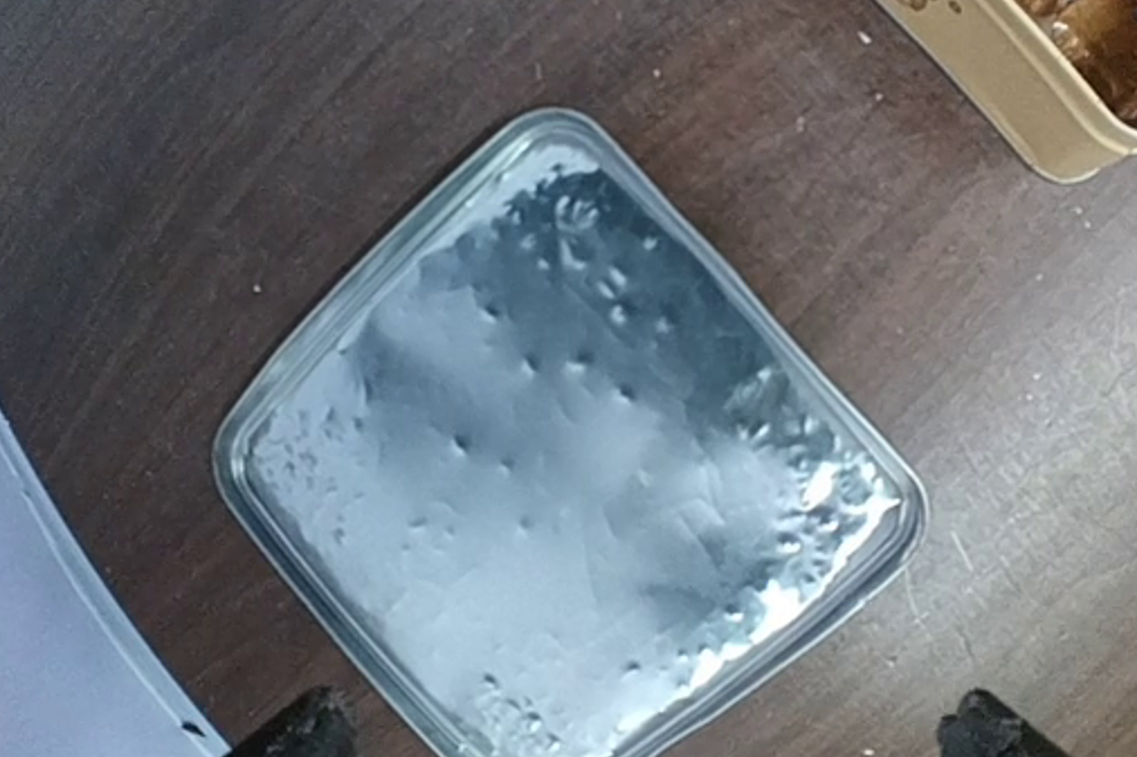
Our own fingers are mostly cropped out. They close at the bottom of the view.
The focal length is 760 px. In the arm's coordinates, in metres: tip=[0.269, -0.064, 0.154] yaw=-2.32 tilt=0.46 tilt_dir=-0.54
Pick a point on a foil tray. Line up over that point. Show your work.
Foil tray: at (542, 463)
Where the gripper would land: (695, 528)
Error right in the image ≈ -0.049 m
Error up in the image ≈ 0.020 m
Image right, in the arm's axes = (cos(yaw), sin(yaw)) = (cos(-2.32), sin(-2.32)) = (-0.681, -0.732)
Image up, in the arm's axes = (-sin(yaw), cos(yaw)) = (0.732, -0.681)
Move = error right × image right + error up × image up = -0.049 × (-0.681, -0.732) + 0.020 × (0.732, -0.681) = (0.048, 0.022) m
New position = tip + move = (0.269, -0.064) + (0.048, 0.022) = (0.317, -0.042) m
Distance to move = √(0.048² + 0.022²) = 0.053 m
Lined up before moving (within 0.02 m)? 0.053 ≥ 0.02, so no
